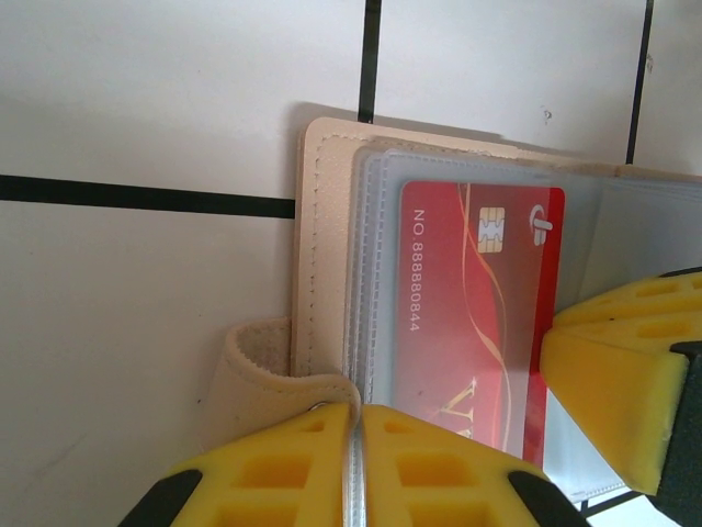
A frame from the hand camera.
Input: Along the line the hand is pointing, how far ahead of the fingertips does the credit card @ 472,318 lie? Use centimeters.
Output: roughly 2.0 centimeters
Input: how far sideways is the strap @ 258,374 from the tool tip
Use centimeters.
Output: left 1.8 centimeters
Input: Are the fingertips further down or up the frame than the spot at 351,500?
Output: up
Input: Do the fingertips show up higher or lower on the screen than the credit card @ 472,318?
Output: lower
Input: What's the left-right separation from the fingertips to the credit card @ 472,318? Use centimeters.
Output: right 2.9 centimeters
